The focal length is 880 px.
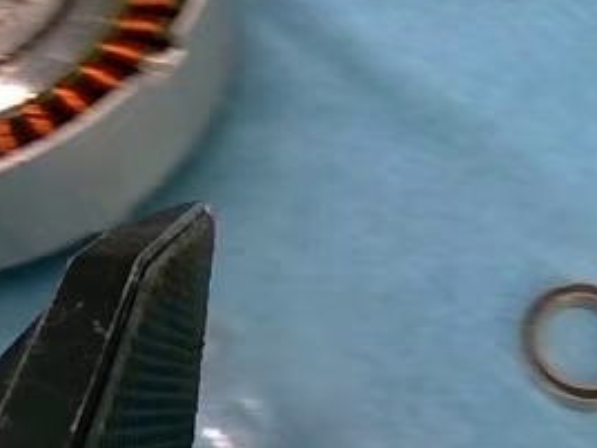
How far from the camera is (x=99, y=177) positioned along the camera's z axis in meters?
0.136

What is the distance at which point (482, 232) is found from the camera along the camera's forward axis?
147mm

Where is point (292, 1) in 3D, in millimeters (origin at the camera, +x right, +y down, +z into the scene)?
(-1, -45, 175)

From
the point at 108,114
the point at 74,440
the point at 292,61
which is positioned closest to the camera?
the point at 74,440

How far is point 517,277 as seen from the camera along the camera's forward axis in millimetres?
143

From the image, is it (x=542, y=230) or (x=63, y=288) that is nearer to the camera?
(x=63, y=288)

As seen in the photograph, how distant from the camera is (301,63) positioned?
0.545ft

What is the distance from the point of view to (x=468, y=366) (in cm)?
13.5

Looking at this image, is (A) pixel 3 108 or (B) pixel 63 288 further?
(A) pixel 3 108

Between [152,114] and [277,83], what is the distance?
0.034m

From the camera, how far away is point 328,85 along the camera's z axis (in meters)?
0.164

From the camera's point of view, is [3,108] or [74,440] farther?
[3,108]

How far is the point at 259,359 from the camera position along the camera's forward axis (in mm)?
137

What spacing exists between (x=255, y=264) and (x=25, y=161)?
1.58 inches

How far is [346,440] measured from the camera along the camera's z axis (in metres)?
0.131

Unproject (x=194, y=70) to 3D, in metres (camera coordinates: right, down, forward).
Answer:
(-0.017, -0.025, 0.142)

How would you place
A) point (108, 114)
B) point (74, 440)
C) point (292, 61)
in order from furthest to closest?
point (292, 61)
point (108, 114)
point (74, 440)

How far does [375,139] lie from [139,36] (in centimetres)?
4.5

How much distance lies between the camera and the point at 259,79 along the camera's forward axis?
0.539 feet

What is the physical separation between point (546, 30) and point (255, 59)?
0.189 feet

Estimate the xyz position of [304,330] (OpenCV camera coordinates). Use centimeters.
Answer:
(0.1, 1.7, 13.9)

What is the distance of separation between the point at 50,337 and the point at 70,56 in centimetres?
7.3

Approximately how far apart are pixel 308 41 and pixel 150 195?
1.75 inches
